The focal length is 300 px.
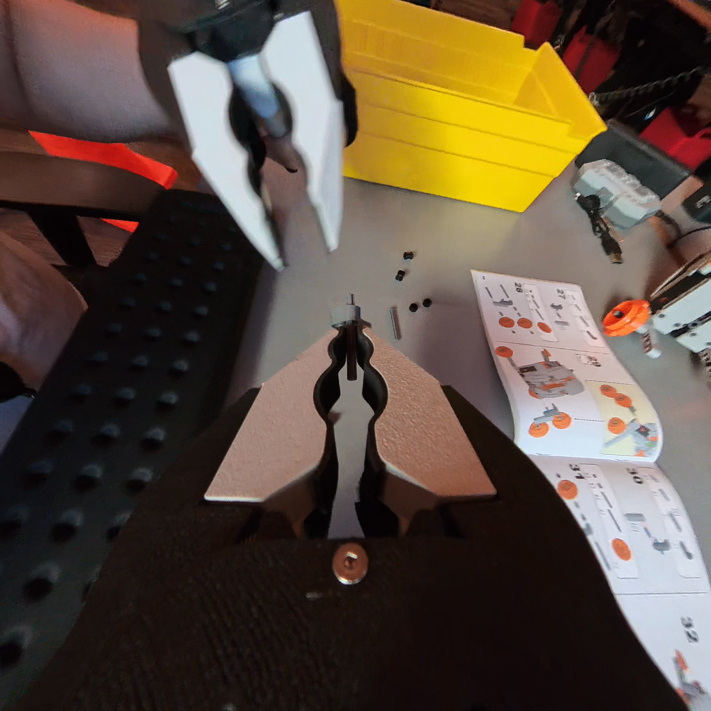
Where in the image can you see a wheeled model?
(654,319)

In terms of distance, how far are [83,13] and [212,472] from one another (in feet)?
1.142

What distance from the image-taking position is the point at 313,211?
0.310 metres

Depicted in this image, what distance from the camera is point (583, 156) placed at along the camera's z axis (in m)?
0.447

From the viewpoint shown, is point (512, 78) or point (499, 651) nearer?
point (499, 651)

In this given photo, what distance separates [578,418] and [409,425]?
0.217 meters

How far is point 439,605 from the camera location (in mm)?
45

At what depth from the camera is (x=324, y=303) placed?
25.7cm

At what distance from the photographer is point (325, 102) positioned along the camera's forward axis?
5.22 inches

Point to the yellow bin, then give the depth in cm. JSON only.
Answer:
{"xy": [461, 126], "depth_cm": 28.7}

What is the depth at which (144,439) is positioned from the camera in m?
0.166

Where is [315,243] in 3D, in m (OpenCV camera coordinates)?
(-0.039, -0.108, 0.288)

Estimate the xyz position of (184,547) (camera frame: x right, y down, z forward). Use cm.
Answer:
(-3.2, 3.6, 5.6)

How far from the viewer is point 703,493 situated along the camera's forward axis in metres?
0.237

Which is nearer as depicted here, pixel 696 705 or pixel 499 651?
pixel 499 651

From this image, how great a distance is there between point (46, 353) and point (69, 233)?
0.321 meters

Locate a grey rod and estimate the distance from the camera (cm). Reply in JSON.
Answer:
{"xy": [394, 324], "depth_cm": 25.4}

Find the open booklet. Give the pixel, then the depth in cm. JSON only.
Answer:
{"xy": [558, 365], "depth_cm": 25.8}

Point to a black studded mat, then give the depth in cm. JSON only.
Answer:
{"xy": [115, 365], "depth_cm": 18.2}

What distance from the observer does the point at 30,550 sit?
13.6 cm

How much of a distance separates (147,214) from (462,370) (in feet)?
0.955

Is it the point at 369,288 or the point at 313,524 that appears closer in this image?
the point at 313,524
